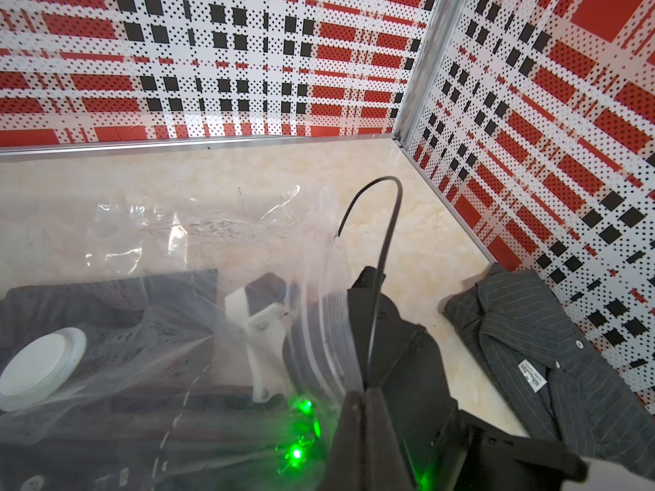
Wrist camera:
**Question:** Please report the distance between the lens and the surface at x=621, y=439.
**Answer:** It's about 302 millimeters away.

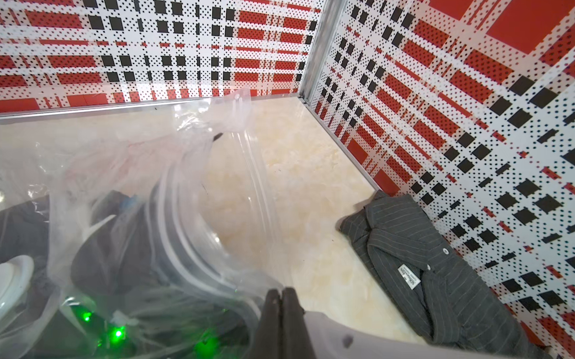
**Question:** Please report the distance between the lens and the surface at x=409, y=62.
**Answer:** It's about 465 millimeters away.

